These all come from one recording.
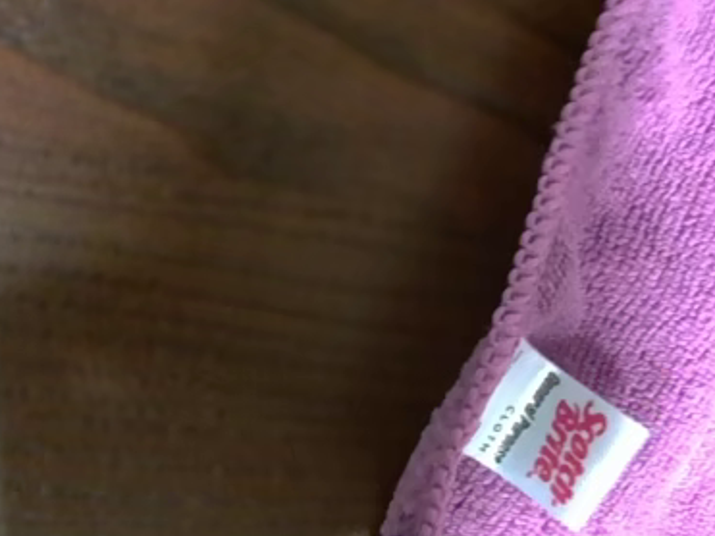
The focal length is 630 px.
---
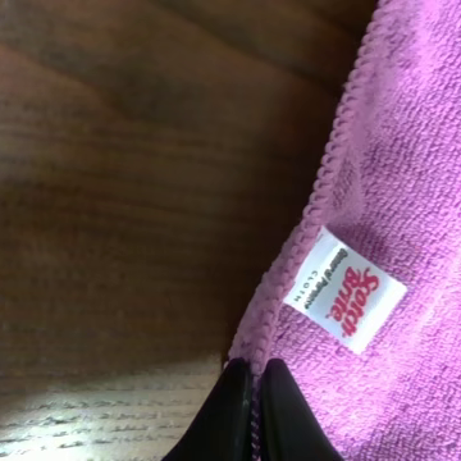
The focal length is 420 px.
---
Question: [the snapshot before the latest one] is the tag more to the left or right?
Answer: right

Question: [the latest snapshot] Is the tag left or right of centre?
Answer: right

